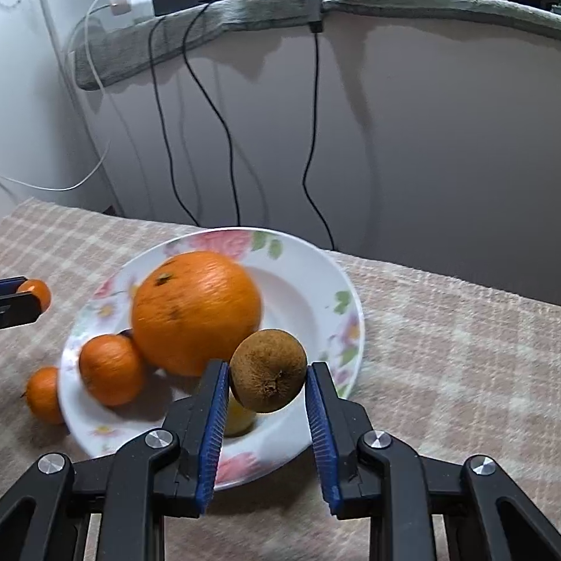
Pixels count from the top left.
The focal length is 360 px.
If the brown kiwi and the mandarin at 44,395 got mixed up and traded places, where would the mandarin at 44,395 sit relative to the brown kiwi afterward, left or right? Right
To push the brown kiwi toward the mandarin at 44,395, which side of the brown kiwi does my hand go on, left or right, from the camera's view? Right
